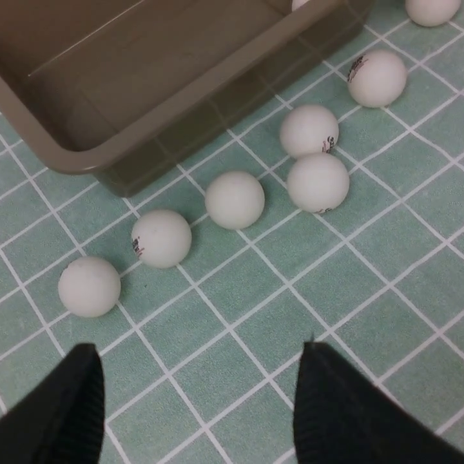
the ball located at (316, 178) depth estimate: 0.373 m.
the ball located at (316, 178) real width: 0.040 m.
